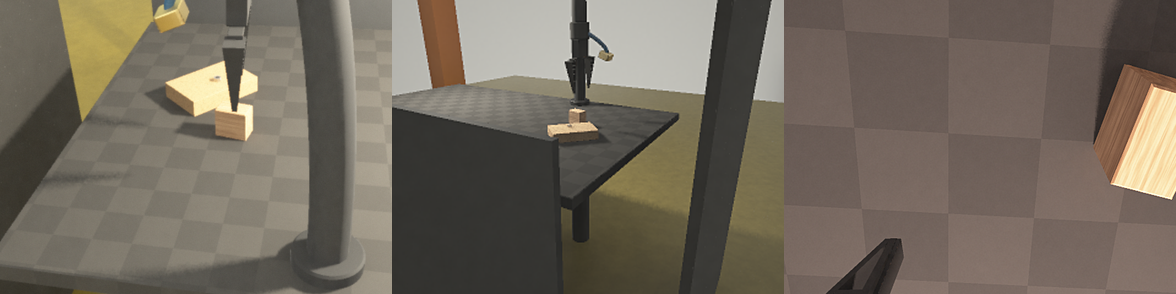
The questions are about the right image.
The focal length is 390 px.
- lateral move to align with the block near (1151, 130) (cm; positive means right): 5.0
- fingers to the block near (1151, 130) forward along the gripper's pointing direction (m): 0.060
